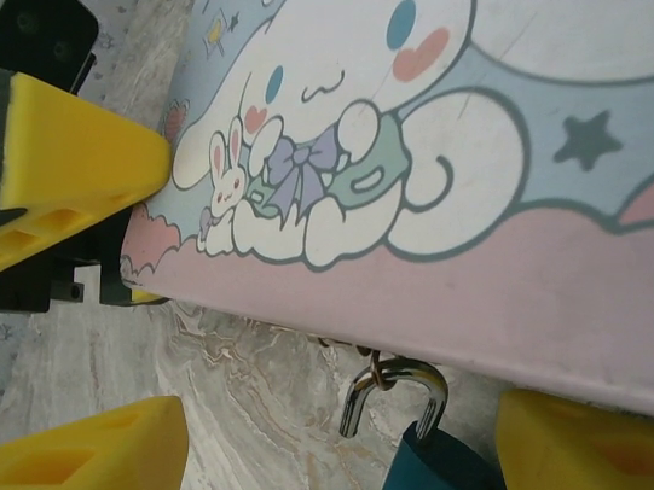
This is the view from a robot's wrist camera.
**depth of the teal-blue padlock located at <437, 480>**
about 100 mm

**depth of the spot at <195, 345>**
about 254 mm

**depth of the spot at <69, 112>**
about 107 mm

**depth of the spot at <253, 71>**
about 104 mm

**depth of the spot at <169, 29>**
about 494 mm

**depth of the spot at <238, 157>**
about 101 mm

